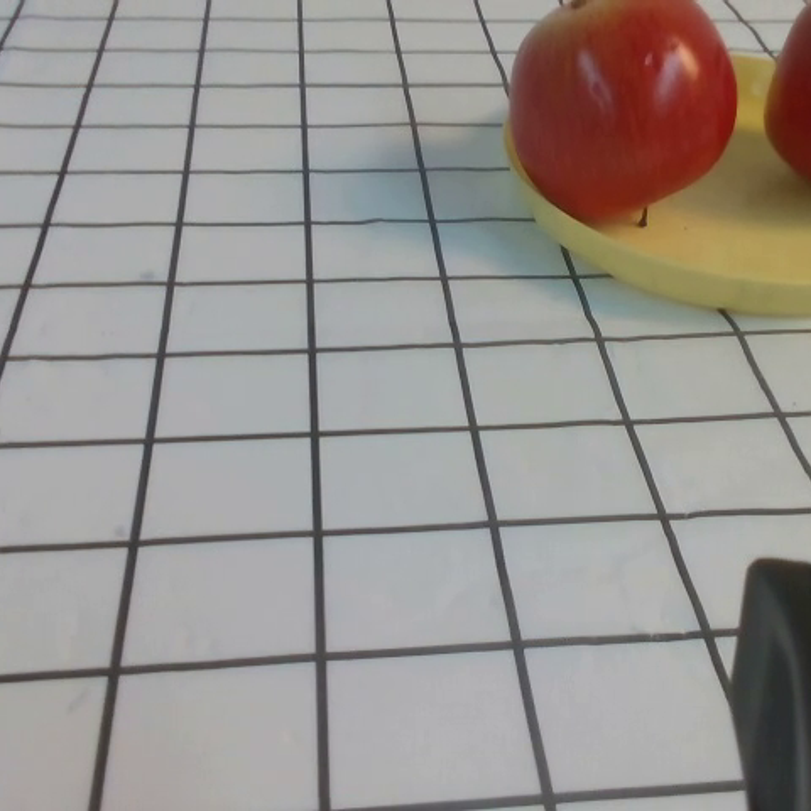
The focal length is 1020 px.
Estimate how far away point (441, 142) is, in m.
0.439
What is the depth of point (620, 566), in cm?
27.0
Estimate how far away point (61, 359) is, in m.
0.323
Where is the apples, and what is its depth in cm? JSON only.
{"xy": [624, 105], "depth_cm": 33.9}
